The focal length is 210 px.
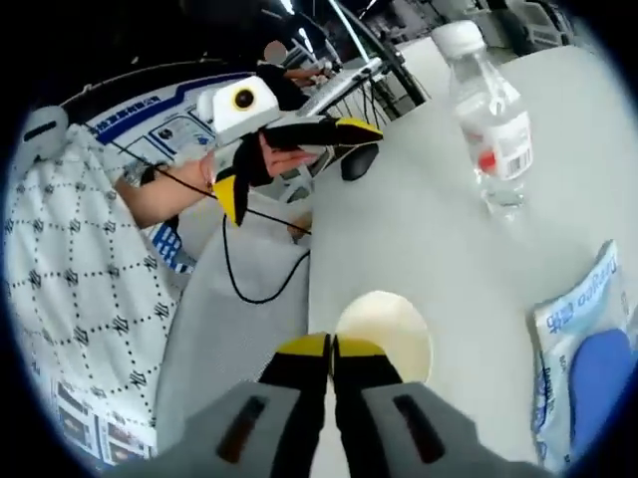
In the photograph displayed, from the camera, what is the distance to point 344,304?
245 millimetres

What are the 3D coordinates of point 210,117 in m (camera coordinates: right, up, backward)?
(-0.133, 0.142, -0.179)

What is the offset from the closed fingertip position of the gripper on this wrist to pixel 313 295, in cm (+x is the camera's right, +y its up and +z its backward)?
(-3.2, -2.0, -16.2)

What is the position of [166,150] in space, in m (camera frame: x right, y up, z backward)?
(-1.545, 0.876, -1.420)

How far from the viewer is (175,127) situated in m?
1.560

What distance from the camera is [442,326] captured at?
154 mm

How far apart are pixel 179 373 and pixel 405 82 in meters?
0.774

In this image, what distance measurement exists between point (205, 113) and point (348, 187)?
28.0cm

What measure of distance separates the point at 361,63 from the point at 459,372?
1.715 ft

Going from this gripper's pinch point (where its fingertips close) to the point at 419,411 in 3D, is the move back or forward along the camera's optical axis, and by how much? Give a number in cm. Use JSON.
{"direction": "back", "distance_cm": 8.5}

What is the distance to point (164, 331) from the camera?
7.67 inches

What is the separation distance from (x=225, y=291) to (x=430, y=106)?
1.744ft

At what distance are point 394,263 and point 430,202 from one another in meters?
0.090

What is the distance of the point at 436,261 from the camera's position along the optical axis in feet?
0.632

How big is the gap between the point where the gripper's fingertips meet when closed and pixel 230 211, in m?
0.112

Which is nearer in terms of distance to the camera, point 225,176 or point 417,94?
point 225,176

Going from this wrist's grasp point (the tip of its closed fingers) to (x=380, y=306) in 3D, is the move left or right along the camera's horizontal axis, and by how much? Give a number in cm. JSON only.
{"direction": "right", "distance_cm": 2.1}

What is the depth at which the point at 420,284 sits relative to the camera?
0.193 m

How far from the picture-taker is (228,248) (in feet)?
0.965

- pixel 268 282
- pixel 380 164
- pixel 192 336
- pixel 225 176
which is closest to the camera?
pixel 225 176

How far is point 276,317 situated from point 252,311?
1.38 inches

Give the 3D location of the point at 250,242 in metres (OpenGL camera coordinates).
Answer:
(-0.123, -0.001, -0.317)

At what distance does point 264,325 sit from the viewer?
26.5 centimetres

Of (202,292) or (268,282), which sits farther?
(268,282)

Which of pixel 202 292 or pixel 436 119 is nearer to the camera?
pixel 202 292

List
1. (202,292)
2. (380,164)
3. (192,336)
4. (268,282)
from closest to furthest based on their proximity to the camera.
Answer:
(192,336), (202,292), (268,282), (380,164)

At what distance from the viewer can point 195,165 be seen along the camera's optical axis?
26.6cm
